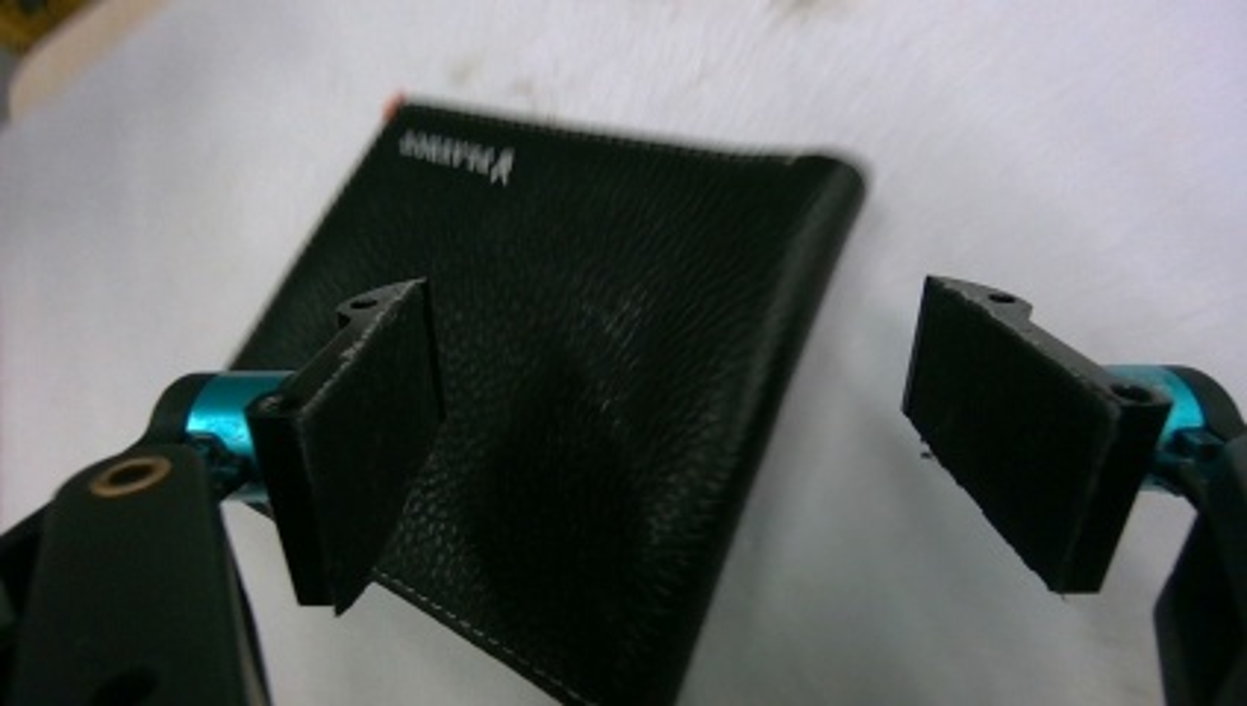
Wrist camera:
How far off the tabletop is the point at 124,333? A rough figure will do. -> 0mm
